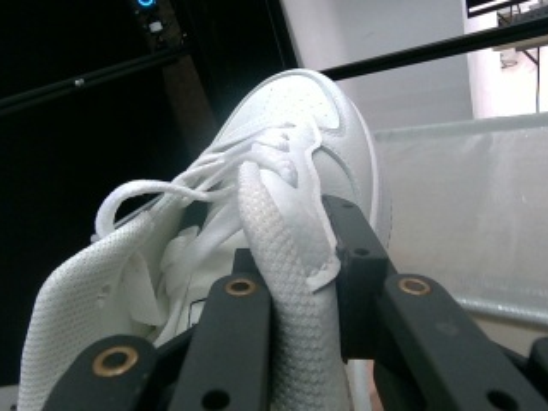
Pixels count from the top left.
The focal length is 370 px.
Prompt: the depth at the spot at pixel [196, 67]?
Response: About 58.2 inches

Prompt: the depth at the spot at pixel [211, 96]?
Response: About 59.9 inches

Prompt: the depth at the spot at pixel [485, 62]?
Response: About 65.9 inches

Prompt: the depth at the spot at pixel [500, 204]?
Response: About 10.1 inches

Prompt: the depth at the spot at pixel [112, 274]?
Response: About 3.9 inches

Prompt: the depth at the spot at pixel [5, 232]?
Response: About 42.0 inches

